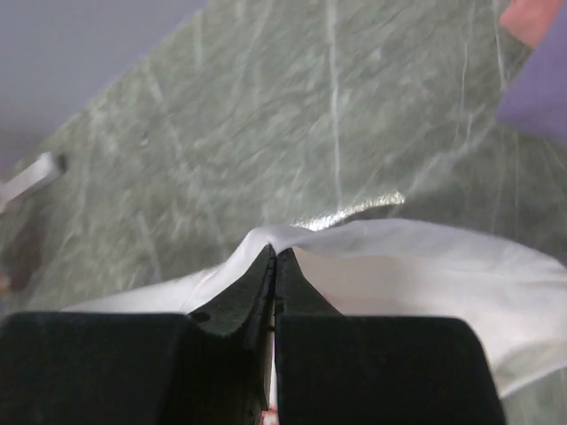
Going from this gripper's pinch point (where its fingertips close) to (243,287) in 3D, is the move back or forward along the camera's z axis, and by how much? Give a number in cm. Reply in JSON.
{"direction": "back", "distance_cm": 5.4}

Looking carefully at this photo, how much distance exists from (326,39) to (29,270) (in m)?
0.606

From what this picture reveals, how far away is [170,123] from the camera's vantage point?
378 mm

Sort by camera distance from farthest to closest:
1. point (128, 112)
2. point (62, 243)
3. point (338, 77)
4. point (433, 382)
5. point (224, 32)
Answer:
1. point (62, 243)
2. point (128, 112)
3. point (224, 32)
4. point (338, 77)
5. point (433, 382)

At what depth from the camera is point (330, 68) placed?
27.9 centimetres

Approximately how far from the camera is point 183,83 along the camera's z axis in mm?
364

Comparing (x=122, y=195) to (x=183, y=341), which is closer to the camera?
(x=183, y=341)

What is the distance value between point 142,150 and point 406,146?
30.1 cm

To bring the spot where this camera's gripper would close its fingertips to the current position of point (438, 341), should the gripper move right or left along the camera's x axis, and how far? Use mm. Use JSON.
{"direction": "right", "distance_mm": 19}

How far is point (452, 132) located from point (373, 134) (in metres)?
0.055

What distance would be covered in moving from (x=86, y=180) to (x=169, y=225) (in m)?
0.175

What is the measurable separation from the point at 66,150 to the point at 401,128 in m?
0.470

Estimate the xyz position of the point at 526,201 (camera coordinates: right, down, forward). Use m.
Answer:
(0.149, -0.006, 0.217)

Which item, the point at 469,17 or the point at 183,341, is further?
the point at 469,17

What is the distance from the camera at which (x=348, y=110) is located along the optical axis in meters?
0.273

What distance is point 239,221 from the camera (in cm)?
33.7

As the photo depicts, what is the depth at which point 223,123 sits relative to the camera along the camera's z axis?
0.340 meters

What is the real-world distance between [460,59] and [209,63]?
0.751 ft

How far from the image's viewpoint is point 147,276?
41.7 centimetres

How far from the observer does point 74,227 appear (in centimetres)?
49.4

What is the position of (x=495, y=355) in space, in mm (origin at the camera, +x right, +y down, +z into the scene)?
(132, 93, 221)

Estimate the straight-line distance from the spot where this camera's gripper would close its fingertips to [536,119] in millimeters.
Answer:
142

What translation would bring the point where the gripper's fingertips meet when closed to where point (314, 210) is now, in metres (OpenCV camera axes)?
(0.025, -0.019, 0.145)

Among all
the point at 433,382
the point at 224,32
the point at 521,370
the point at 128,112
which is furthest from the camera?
the point at 128,112

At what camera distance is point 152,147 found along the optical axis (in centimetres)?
39.6

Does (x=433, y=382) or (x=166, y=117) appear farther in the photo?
(x=166, y=117)

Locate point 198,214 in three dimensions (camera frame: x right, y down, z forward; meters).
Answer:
(-0.097, 0.004, 0.366)
